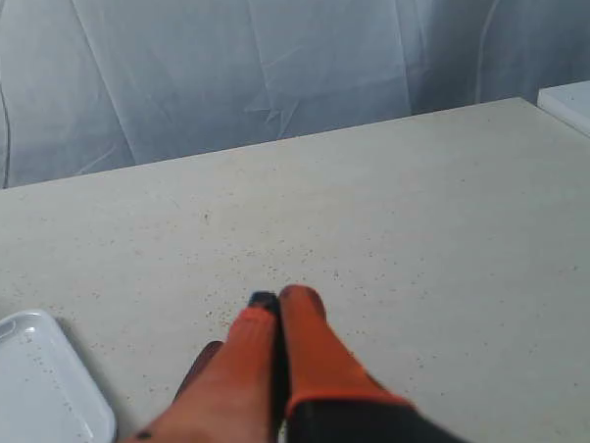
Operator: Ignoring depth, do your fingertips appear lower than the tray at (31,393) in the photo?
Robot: No.
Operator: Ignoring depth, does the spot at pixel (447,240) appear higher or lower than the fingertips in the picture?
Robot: Higher.
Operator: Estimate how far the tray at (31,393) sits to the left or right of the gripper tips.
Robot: Left 18.0 cm.
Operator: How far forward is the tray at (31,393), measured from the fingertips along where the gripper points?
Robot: Approx. 18.9 cm.
